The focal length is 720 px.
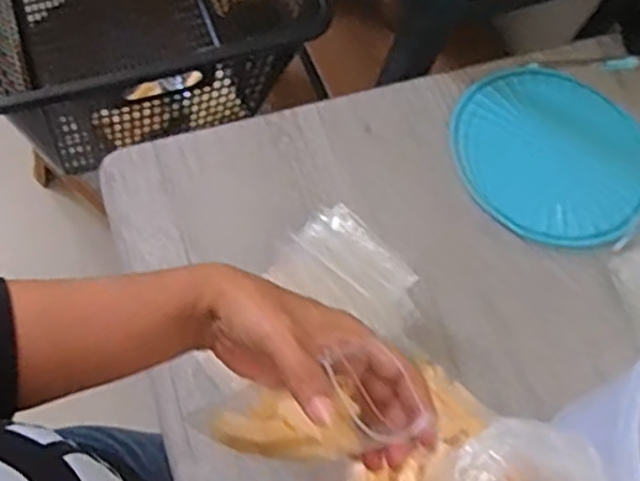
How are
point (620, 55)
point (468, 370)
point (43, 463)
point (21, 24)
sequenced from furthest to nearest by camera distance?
point (21, 24) → point (620, 55) → point (468, 370) → point (43, 463)

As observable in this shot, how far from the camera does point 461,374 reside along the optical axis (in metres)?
0.709

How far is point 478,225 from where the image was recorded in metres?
0.777

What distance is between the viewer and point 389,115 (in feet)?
2.650

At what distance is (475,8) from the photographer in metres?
0.834

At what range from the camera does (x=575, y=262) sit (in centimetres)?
76.9

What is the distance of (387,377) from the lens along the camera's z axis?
0.438 metres

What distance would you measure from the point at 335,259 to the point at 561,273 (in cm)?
23.7

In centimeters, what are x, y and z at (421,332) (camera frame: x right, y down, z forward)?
(9.3, 8.5, 72.1)

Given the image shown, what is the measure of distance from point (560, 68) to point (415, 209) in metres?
0.248

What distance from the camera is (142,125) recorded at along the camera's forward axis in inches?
34.56

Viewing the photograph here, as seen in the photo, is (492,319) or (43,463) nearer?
(43,463)

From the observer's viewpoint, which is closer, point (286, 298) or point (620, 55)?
point (286, 298)

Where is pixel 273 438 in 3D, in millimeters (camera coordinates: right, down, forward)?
(-29, 115, 436)

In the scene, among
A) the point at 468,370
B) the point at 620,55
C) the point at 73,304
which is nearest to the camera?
the point at 73,304

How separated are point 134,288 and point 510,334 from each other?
0.426 m

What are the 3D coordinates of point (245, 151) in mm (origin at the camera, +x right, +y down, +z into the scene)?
(-82, -97, 771)

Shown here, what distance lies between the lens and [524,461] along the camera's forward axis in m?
0.517

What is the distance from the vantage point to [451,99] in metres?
0.820

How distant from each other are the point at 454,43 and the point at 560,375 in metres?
0.581

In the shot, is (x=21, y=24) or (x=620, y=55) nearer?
(x=620, y=55)

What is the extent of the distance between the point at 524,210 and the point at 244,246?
29.3cm

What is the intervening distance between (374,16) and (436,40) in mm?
375
